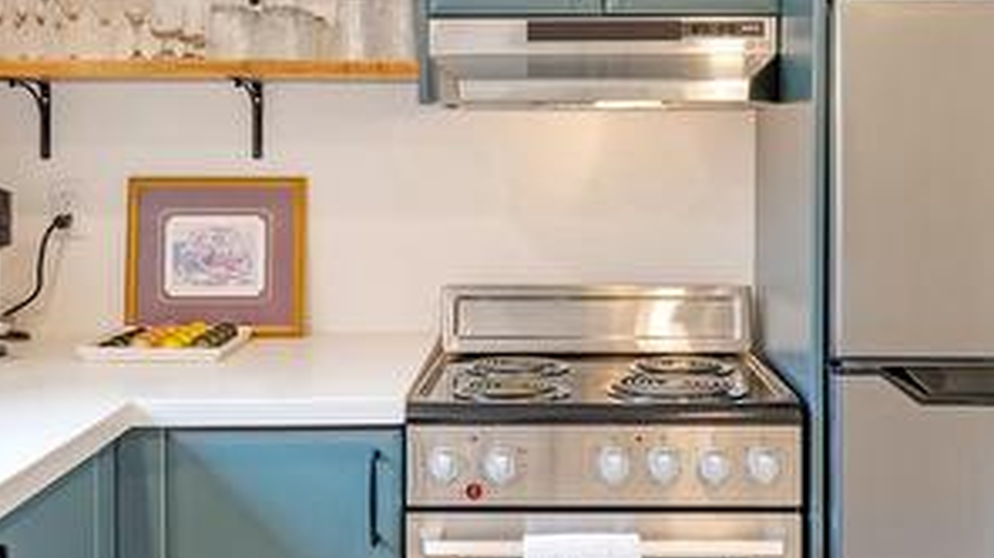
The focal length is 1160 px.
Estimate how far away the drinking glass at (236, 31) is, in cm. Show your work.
Edges: (233, 3), (233, 59)
Real span ≈ 11.6 cm
Span in the image = 59 − 3 = 56 px
Depth = focal length × real span / span in the image = 1160 × 11.6 / 56 = 240.3 cm
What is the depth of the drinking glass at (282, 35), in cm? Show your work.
Edges: (254, 36), (319, 36)
Real span ≈ 13.2 cm
Span in the image = 319 − 254 = 65 px
Depth = focal length × real span / span in the image = 1160 × 13.2 / 65 = 235.6 cm
